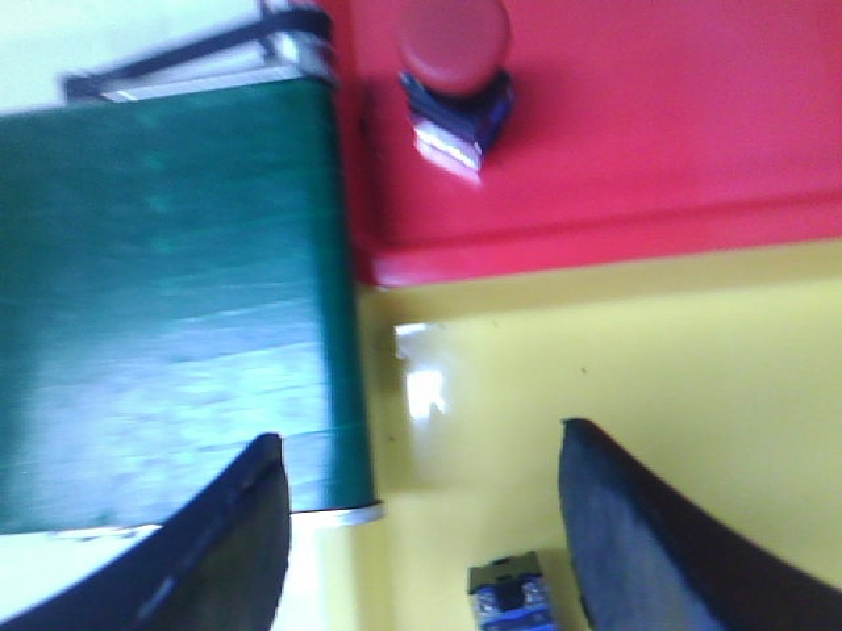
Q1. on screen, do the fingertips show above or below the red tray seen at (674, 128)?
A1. In the photo, the fingertips are below the red tray seen at (674, 128).

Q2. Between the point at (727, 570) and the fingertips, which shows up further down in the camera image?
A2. The point at (727, 570) is further down in the camera image.

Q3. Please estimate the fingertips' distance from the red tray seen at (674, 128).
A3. About 22.3 cm straight-line.

